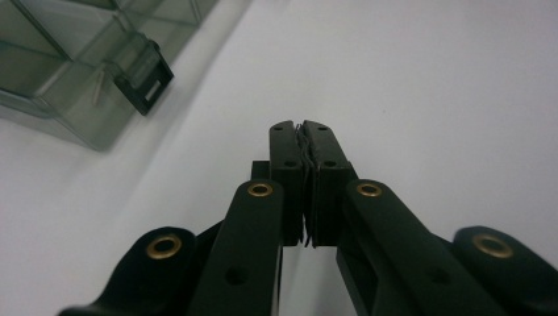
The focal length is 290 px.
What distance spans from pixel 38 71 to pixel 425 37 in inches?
8.50

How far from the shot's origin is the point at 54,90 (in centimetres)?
10.1

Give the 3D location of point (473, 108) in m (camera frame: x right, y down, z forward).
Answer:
(0.094, -0.024, 0.137)

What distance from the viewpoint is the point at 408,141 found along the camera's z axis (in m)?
0.130

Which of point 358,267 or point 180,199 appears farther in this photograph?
point 180,199

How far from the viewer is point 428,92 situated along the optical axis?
14.3 cm

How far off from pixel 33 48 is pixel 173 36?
0.073 meters

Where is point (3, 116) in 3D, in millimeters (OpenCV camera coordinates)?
(-143, -22, 148)

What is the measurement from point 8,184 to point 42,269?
1.94 inches

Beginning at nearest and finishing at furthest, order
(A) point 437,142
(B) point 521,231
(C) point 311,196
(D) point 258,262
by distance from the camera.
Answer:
1. (D) point 258,262
2. (C) point 311,196
3. (B) point 521,231
4. (A) point 437,142

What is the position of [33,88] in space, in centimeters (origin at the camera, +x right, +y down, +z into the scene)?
(-13.3, -3.8, 15.3)

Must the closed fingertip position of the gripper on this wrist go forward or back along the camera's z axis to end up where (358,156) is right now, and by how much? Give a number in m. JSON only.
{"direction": "forward", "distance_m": 0.021}

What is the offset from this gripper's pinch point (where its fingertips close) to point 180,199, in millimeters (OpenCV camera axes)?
(-47, 23, 16)

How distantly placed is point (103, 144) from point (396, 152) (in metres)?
0.135

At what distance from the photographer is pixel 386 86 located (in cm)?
14.6

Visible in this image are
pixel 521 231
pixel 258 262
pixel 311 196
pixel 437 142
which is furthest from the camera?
pixel 437 142

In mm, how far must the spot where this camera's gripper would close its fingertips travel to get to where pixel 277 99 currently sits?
47

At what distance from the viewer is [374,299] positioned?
6.4 cm

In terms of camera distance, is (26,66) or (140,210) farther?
(26,66)

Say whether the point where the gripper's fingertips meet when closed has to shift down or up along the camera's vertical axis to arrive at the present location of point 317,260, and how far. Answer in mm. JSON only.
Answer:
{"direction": "down", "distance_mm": 43}

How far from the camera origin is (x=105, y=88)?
4.69 inches

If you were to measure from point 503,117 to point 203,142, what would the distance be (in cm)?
14.2

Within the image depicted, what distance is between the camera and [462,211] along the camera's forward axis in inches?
4.47

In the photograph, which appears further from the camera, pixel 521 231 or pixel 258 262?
pixel 521 231

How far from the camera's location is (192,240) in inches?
2.40

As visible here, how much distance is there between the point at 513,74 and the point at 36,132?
0.812 feet

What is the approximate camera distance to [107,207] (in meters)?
0.124
